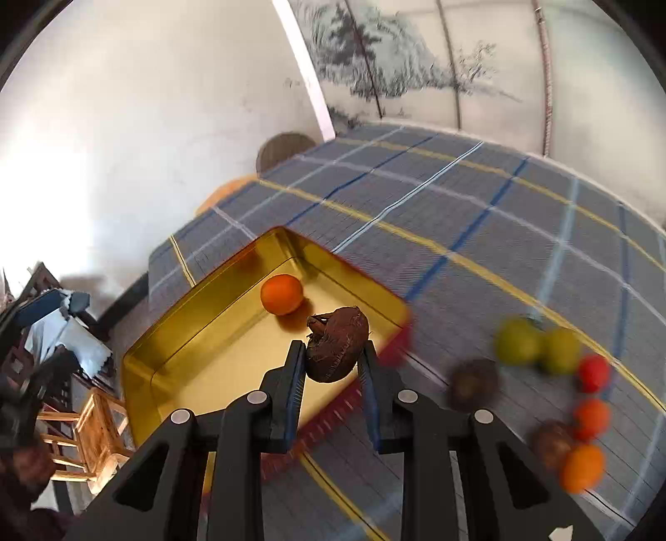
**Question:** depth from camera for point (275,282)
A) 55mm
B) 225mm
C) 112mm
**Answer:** B) 225mm

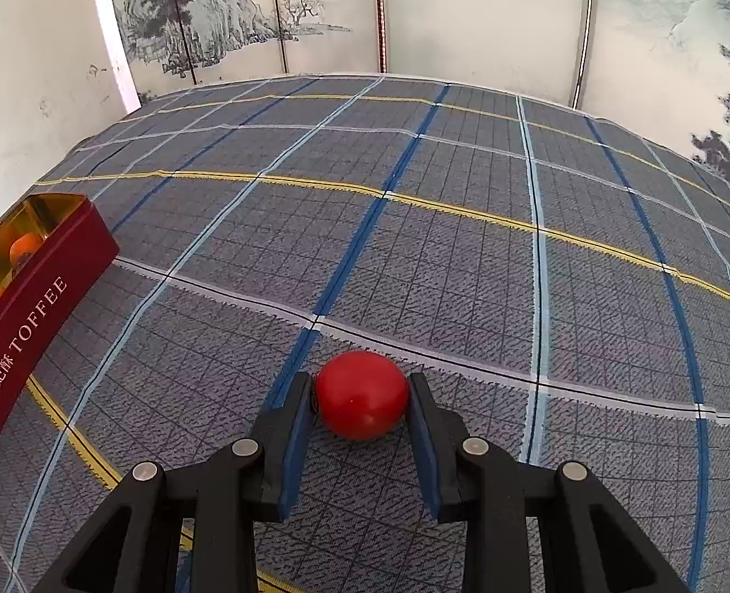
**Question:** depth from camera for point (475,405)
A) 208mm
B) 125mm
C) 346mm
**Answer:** B) 125mm

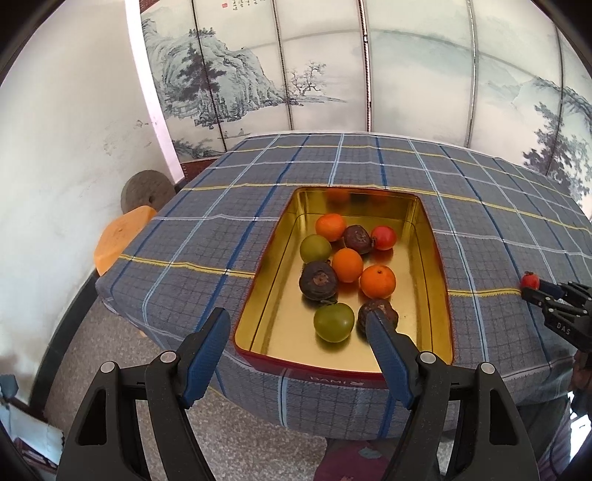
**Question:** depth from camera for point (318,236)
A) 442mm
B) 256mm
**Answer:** B) 256mm

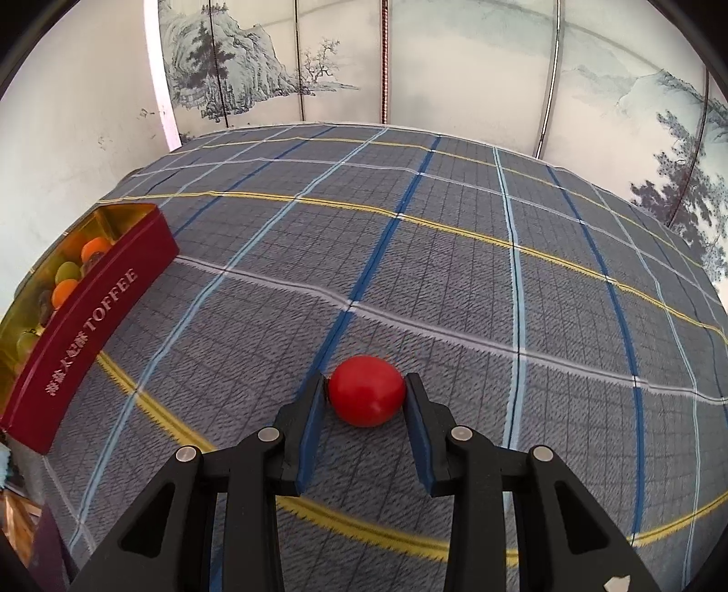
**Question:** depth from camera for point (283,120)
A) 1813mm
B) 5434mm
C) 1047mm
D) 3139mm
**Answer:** C) 1047mm

